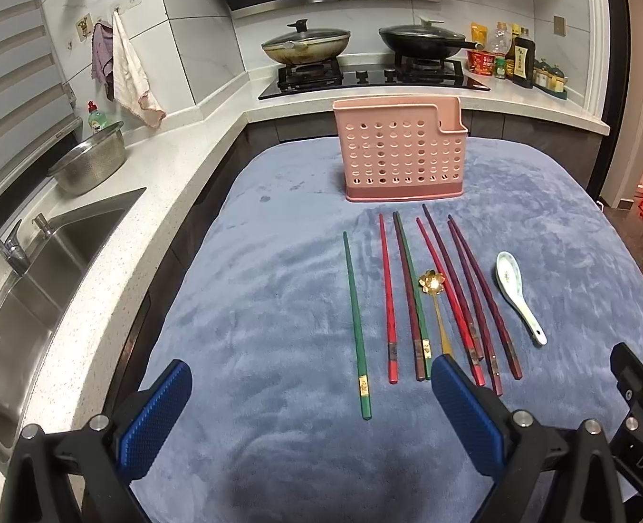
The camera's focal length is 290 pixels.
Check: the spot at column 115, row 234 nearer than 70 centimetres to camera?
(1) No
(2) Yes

(2)

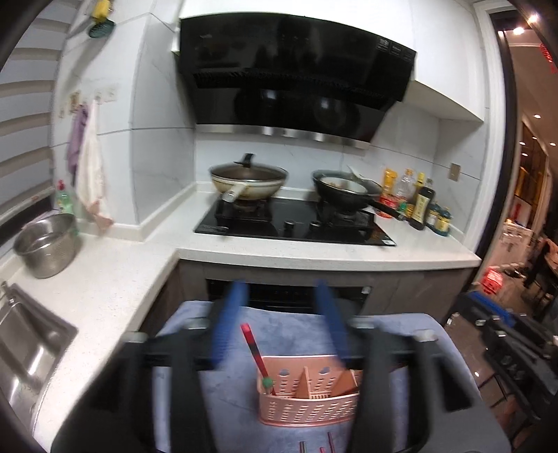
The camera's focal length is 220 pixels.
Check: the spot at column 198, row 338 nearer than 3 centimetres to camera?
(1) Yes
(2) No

(2)

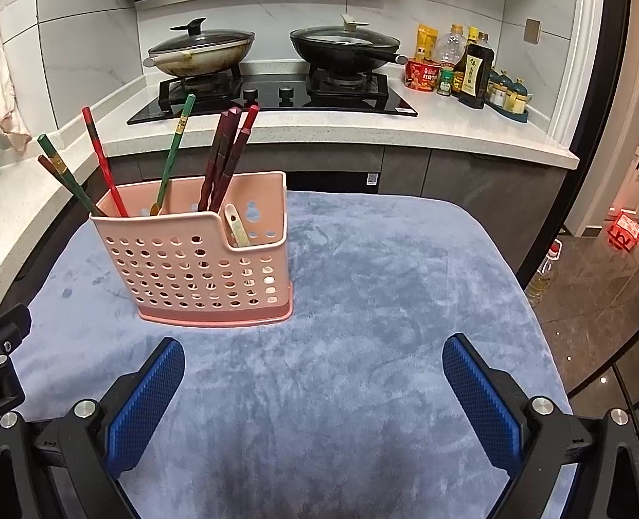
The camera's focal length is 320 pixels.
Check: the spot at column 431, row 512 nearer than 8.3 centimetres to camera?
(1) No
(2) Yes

(1)

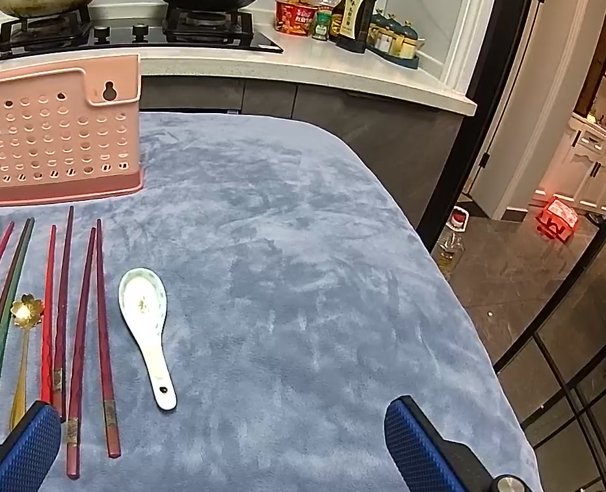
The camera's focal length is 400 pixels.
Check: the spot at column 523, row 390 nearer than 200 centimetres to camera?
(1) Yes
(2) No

(1)

